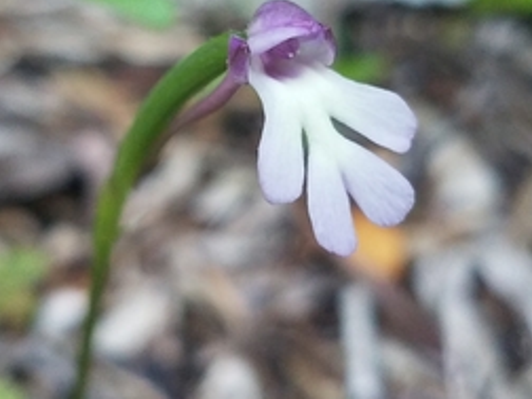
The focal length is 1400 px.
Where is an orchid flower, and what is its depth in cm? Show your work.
Pixel: (315, 121)
Endpoints: (256, 11), (378, 224)
Size in pixels = sqrt((378 - 256)**2 + (224 - 11)**2) = 245 px
Actual size ~ 1.7 cm
Distance from the camera = focal length * actual size / size in pixels = 1400 * 1.7 / 245 = 9.7 cm
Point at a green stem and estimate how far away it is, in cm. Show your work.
Pixel: (134, 165)
Endpoints: (70, 393), (222, 34)
Size in pixels = sqrt((222 - 70)**2 + (393 - 34)**2) = 390 px
Actual size ~ 2.8 cm
Distance from the camera = focal length * actual size / size in pixels = 1400 * 2.8 / 390 = 10.1 cm
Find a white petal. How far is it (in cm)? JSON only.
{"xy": [279, 142], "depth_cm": 9.5}
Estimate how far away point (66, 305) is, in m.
0.15
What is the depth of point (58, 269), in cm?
15.3
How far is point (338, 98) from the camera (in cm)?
9.9
